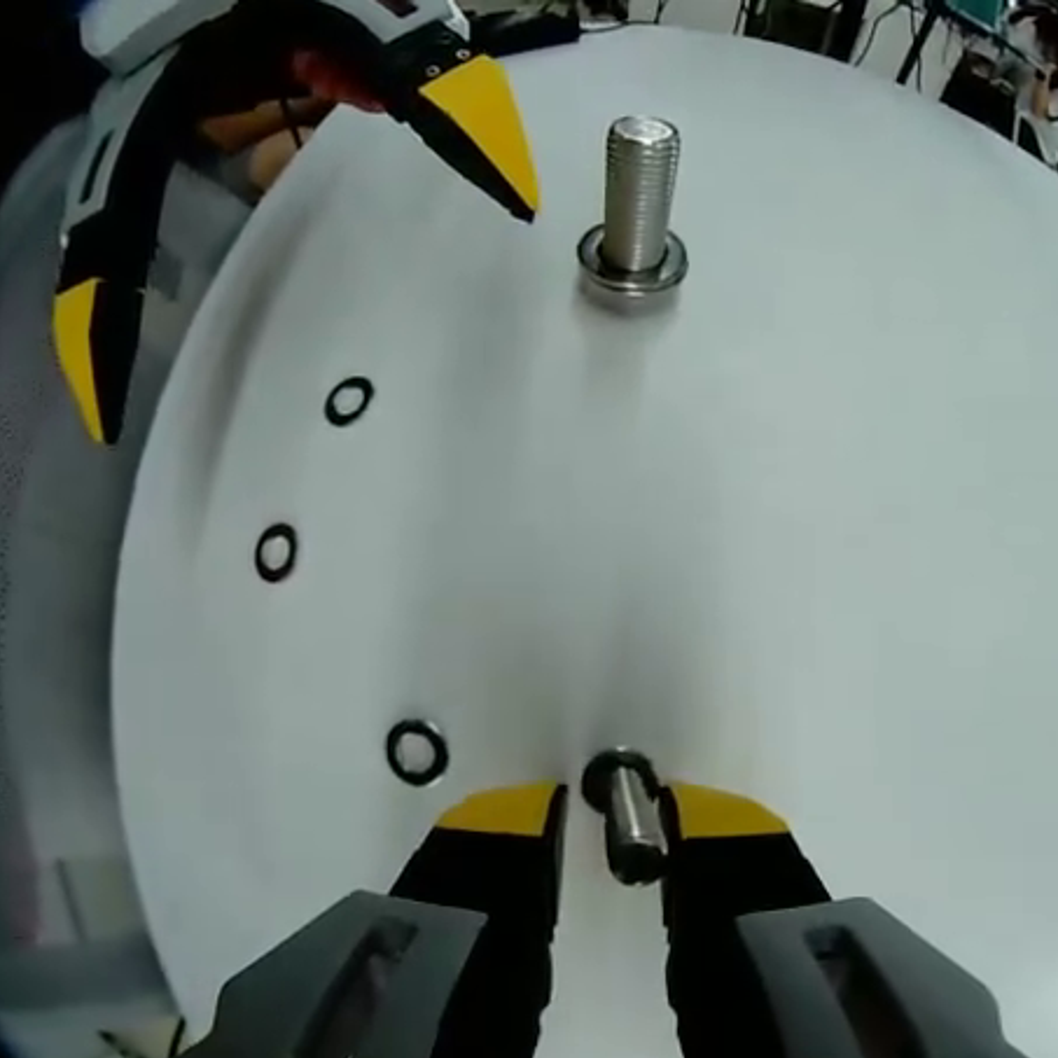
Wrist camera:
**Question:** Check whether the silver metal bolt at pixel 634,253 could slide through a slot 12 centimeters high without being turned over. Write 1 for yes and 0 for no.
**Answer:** 1

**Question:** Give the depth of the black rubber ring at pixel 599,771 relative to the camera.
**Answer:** 12.2 centimeters

